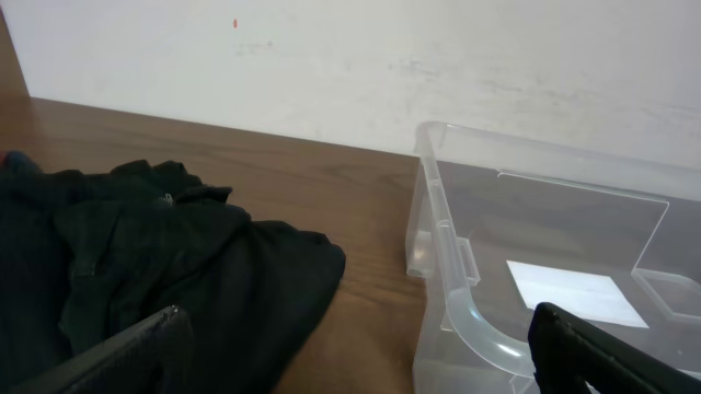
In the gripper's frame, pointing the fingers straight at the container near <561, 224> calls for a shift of 9 inches to the right and 5 inches down.
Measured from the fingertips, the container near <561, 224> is 15 inches away.
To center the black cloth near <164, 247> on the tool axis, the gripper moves 5 inches to the left and 3 inches down.
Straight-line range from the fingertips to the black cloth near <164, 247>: 8 inches.
